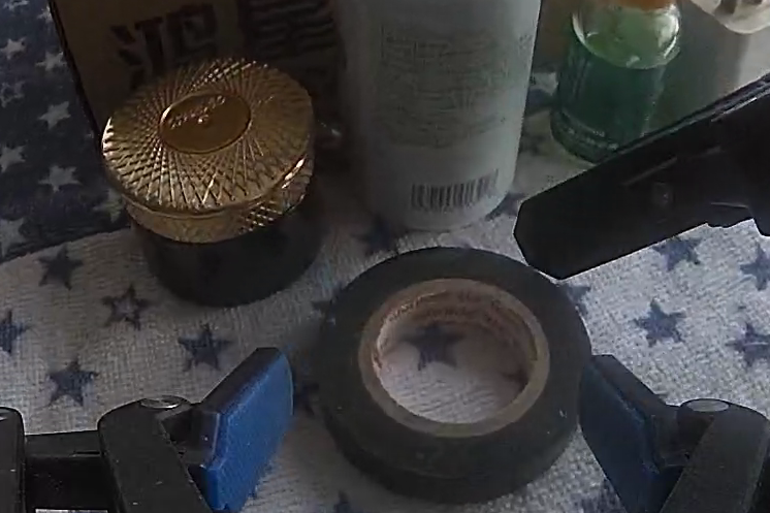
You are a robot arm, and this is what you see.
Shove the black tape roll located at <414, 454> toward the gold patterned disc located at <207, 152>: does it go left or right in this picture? left
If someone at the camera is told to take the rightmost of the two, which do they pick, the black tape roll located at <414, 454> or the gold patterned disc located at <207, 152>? the black tape roll
